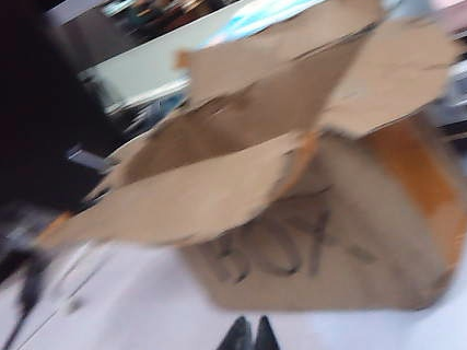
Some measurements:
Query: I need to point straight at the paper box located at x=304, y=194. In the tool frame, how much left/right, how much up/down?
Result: You'd move 0.7 cm right and 9.8 cm down.
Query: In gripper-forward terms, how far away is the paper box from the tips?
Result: About 16.1 cm along the axis.
